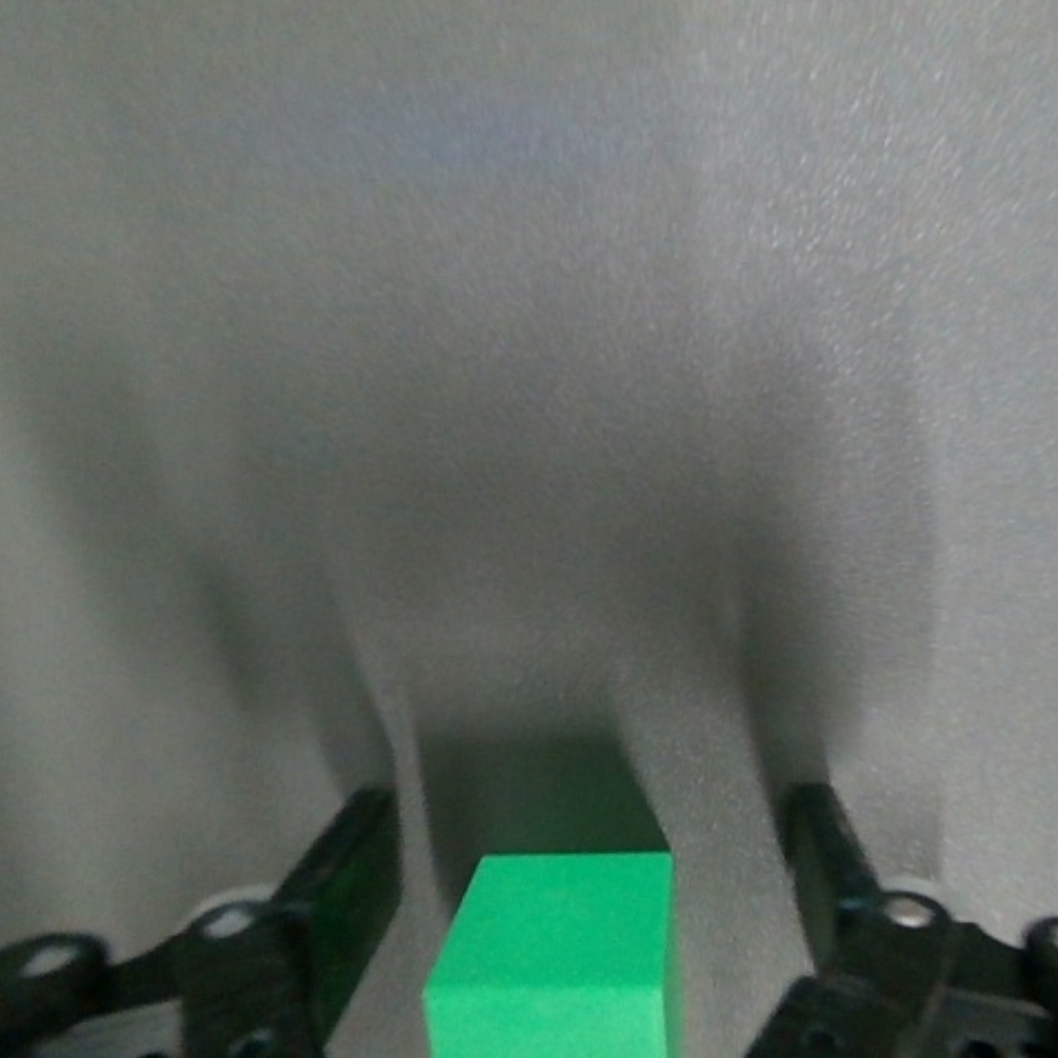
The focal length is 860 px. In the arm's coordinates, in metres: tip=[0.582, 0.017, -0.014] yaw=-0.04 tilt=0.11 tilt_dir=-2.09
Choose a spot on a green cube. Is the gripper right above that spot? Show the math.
Green cube: pixel (552, 954)
Where the gripper would land: (597, 859)
Gap right in the picture ≈ -0.002 m
Gap up in the picture ≈ 0.008 m, after correcting for the viewing angle (in raw pixels, the point is below the landing spot)
Picture right, in the arm's axes = (cos(yaw), sin(yaw)) = (cos(-0.04), sin(-0.04)) = (0.999, -0.040)
Picture up, in the arm's axes = (-sin(yaw), cos(yaw)) = (0.040, 0.999)
Move = gap right * picture right + gap up * picture up = -0.002 * (0.999, -0.040) + 0.008 * (0.040, 0.999) = (-0.002, 0.008) m
Target = tip + move = (0.582, 0.017) + (-0.002, 0.008) = (0.580, 0.025) m
Distance to move = sqrt((-0.002)^2 + 0.008^2) = 0.008 m
Lined up (within 0.02 m)? 0.008 < 0.02, so yes
